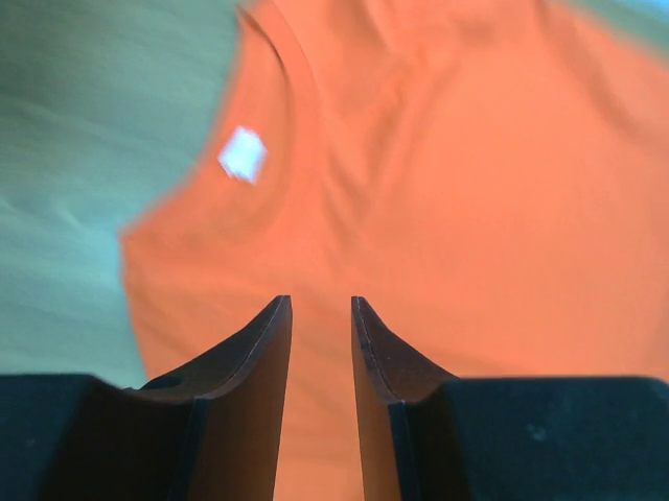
The range from the camera to the orange t-shirt is 31.9 centimeters.
In reality, the small white rectangular label is 2.7 centimeters wide.
Judging by eye, the small white rectangular label is 28.0 centimeters from the camera.
A straight line from the small white rectangular label at column 243, row 156 to the orange t-shirt at column 463, row 174 would be 16.8 centimeters long.
